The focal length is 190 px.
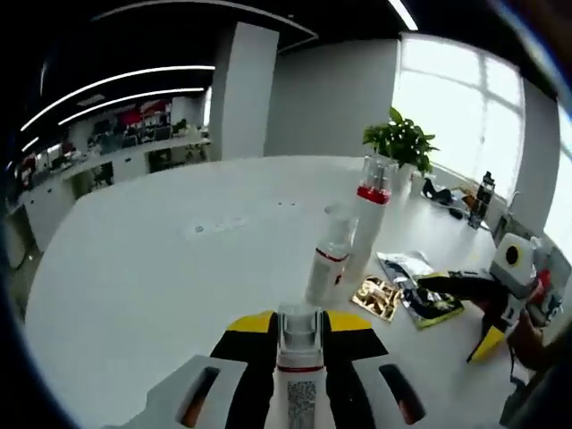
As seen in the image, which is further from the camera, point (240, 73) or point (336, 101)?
point (336, 101)

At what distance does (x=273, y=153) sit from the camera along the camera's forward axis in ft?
11.481

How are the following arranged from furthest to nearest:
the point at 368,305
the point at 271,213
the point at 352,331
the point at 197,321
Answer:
the point at 271,213
the point at 368,305
the point at 197,321
the point at 352,331

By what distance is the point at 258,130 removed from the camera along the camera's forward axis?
259.5cm

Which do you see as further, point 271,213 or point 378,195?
point 271,213

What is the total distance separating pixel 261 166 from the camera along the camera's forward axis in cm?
79.1

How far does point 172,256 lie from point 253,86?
2784 millimetres

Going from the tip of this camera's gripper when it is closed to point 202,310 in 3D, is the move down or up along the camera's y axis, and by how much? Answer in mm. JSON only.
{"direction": "down", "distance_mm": 48}

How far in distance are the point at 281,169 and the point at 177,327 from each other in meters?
0.709

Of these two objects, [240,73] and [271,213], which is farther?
[240,73]

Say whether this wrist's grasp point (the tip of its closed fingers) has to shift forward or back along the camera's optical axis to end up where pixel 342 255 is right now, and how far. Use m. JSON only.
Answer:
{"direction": "forward", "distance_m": 0.045}

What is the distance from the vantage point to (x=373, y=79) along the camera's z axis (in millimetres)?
1774

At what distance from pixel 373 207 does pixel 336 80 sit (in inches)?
113.55

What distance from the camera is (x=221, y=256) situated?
271 mm

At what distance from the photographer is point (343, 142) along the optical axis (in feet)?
7.985

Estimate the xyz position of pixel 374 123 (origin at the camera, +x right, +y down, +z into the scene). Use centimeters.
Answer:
(101.7, -130.0, 201.8)

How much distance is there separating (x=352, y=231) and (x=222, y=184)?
487 millimetres

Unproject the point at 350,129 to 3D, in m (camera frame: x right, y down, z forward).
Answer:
(0.760, -1.321, 2.283)

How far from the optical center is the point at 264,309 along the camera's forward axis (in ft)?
0.667

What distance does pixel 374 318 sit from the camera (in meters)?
0.200

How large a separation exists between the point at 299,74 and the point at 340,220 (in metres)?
3.469

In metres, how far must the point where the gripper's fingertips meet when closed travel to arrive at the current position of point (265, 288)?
0.117

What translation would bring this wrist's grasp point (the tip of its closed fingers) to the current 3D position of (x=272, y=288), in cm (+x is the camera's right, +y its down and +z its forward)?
(-2.7, 3.0, 10.8)

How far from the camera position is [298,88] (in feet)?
8.568

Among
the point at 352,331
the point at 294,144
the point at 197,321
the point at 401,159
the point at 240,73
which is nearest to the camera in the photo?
the point at 352,331

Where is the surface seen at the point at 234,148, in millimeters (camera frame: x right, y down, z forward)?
(-882, -1114, 2498)

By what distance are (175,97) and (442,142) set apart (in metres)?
5.468
